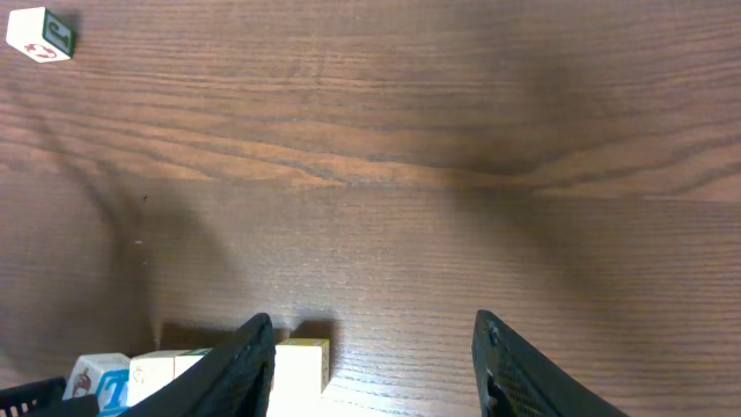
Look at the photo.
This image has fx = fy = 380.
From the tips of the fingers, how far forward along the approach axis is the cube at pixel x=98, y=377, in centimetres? 9.6 cm ahead.
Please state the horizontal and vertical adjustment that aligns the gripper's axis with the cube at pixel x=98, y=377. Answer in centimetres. Shift 17.0 cm to the left and 12.4 cm down.
